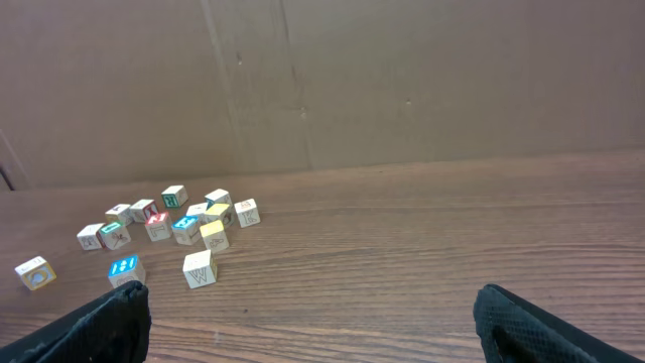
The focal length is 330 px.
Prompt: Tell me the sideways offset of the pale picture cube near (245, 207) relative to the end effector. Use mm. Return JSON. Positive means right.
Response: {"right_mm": -115}

